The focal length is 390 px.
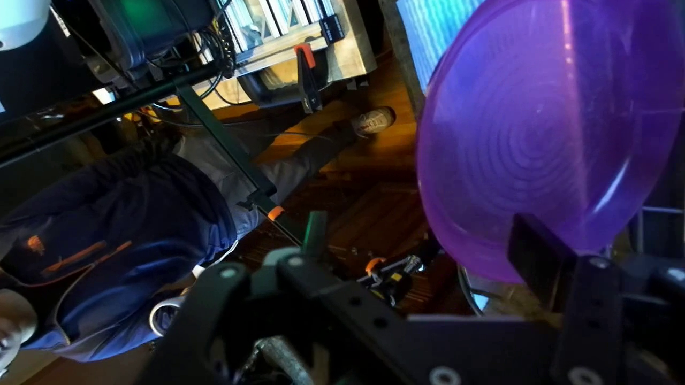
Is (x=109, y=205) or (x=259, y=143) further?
(x=259, y=143)

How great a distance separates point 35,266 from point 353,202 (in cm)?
110.5

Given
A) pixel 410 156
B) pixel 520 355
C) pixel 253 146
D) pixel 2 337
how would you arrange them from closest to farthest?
pixel 520 355 → pixel 2 337 → pixel 253 146 → pixel 410 156

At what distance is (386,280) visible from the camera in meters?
0.40

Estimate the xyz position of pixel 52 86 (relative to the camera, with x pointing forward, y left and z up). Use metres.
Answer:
(0.789, 0.587, 0.216)

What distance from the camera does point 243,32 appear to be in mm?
690

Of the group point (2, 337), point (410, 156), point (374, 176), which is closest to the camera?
point (2, 337)

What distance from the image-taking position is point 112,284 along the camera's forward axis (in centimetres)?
109.8

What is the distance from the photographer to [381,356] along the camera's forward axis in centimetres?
7.5

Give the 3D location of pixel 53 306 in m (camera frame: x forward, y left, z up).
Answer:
(1.022, 0.757, -0.293)

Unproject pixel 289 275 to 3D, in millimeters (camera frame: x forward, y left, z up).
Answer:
(114, 16, -24)

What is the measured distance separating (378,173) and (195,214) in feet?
3.01

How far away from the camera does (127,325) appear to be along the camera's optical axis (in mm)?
1218

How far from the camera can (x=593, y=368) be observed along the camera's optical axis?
0.07m

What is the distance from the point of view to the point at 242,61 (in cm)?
72.5

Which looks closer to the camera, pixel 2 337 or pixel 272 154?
pixel 2 337

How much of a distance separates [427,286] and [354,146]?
98.7 centimetres

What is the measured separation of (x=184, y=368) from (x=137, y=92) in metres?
0.70

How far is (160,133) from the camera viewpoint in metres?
1.25

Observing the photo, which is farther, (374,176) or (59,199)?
(374,176)

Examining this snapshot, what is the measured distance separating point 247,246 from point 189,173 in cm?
55.6

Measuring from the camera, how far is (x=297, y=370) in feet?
4.82

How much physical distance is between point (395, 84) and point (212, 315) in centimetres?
158.1
